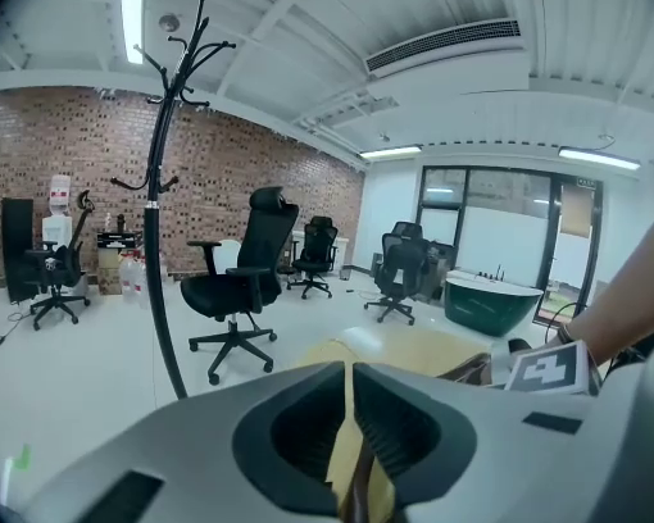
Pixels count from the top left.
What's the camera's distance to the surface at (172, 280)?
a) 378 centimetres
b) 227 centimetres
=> a
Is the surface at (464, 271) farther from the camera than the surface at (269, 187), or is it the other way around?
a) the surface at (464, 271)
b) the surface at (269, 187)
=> a
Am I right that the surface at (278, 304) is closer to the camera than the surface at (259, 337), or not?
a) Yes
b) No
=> b
